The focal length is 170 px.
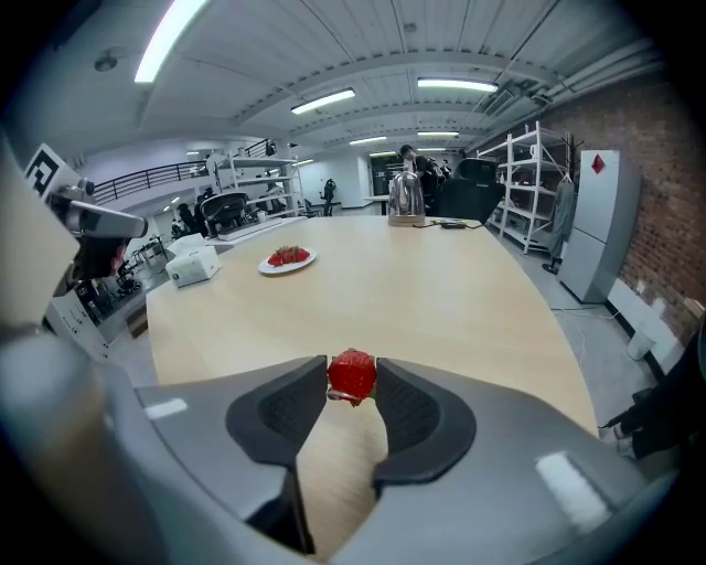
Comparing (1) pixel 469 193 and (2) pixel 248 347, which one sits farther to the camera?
(1) pixel 469 193

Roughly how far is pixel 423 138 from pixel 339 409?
6.779 meters

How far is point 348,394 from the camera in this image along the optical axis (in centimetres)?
9.5

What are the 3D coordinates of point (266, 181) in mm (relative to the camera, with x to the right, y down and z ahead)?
(-1902, -2063, 3098)

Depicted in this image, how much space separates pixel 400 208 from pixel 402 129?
5.723 m

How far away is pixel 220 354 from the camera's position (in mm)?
173

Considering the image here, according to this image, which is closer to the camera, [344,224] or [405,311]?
[405,311]

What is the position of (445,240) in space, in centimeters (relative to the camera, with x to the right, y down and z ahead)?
(27.5, -10.9, 45.9)

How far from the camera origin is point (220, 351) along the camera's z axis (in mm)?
177

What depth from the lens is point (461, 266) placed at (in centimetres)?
31.4

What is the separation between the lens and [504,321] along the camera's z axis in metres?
0.174

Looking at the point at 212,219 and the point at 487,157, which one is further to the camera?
the point at 487,157

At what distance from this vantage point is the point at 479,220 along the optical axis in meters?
1.092

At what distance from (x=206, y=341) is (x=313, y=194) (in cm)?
653.1

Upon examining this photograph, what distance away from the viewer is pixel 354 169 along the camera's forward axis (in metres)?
5.097

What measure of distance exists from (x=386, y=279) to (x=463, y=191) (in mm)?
1117

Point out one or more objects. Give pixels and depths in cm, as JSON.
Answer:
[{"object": "plate", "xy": [289, 268], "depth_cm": 36.5}, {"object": "red strawberry", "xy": [353, 377], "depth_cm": 9.7}]

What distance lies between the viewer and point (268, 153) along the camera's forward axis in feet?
18.419
